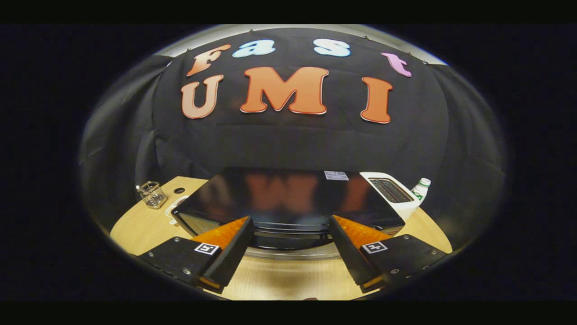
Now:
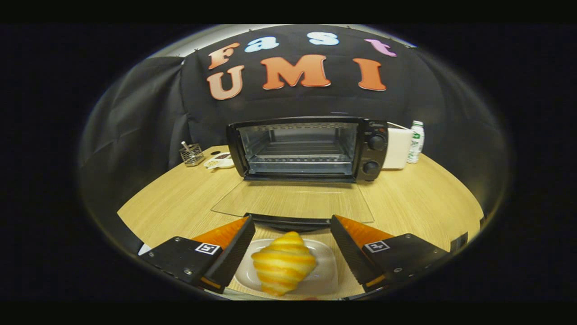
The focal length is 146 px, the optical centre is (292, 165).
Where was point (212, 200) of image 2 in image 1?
hidden
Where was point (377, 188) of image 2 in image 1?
hidden
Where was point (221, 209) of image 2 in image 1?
hidden
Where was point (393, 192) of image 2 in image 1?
hidden
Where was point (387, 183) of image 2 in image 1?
hidden
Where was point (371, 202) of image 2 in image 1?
hidden
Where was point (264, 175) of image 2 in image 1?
hidden
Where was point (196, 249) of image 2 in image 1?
on the gripper
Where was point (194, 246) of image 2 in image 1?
on the gripper
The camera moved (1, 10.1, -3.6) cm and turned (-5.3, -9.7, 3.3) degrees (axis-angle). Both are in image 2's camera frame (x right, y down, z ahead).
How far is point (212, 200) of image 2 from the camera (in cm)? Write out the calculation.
Match in image 1: hidden, so can't triangulate
Estimated depth: about 33.0 cm
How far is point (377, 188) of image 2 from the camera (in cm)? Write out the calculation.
Match in image 1: hidden, so can't triangulate
Estimated depth: about 31.8 cm
